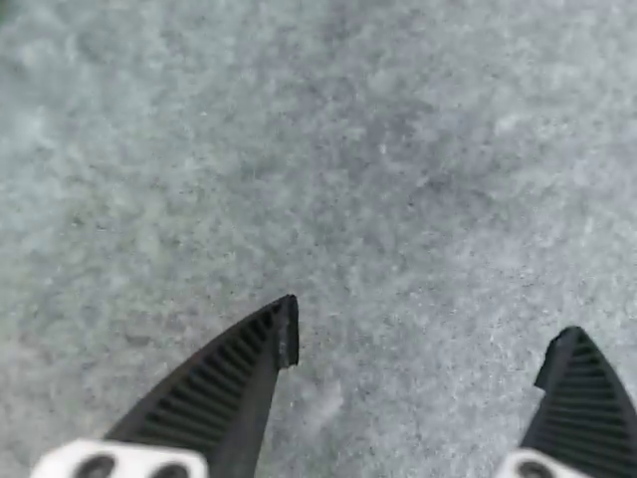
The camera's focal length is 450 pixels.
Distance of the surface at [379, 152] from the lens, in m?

0.160 m

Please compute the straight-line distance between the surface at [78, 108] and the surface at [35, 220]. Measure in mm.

41 mm

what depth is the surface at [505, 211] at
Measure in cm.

16.2 cm

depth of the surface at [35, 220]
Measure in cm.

15.5 cm

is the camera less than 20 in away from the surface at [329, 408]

Yes

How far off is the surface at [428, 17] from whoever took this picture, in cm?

15.8 cm

